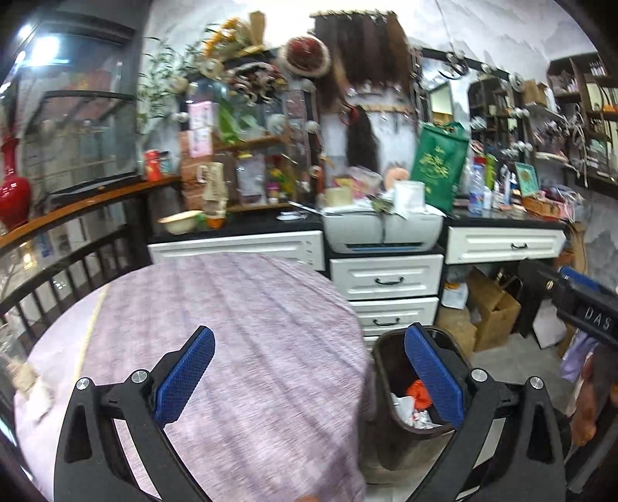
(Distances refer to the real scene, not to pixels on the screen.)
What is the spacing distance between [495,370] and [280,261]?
1.196 meters

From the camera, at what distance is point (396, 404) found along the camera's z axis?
0.495m

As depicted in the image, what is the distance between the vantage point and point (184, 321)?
15.00 inches

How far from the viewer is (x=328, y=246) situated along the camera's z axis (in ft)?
2.742

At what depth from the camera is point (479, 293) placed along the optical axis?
1.007 m

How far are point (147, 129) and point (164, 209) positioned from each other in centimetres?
55.8

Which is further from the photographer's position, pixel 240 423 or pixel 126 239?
pixel 126 239

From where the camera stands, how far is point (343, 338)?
0.322 m

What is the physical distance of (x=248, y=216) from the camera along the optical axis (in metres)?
0.978

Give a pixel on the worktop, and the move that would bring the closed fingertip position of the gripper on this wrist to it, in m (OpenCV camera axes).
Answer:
(240, 332), offset (-0.109, 0.080, 0.218)

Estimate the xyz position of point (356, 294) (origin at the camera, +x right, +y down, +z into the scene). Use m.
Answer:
(0.179, 0.133, 0.887)

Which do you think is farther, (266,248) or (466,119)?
(466,119)

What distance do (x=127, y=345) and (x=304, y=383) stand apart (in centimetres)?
32.0

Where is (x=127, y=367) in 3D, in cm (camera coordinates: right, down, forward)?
(-28.4, 16.8, 25.9)

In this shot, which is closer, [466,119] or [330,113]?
[330,113]

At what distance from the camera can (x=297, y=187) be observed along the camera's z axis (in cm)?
106.6

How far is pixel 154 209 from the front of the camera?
130.5 cm

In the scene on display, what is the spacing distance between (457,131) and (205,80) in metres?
1.270
